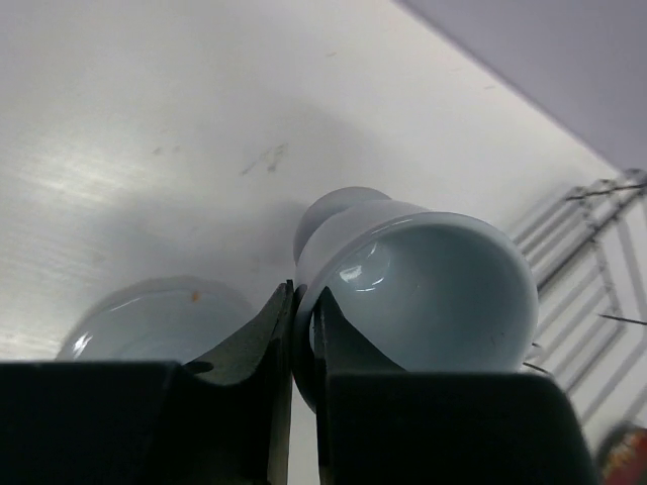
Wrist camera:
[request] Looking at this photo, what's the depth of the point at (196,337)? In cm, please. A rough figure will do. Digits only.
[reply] 28
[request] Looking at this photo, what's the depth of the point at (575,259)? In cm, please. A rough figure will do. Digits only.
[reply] 48
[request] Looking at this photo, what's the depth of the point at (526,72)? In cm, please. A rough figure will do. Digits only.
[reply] 38
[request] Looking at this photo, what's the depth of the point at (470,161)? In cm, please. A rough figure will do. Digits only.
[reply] 39
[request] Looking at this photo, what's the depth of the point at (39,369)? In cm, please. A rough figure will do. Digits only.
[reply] 3
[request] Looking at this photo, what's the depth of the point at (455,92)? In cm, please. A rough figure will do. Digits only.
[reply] 38
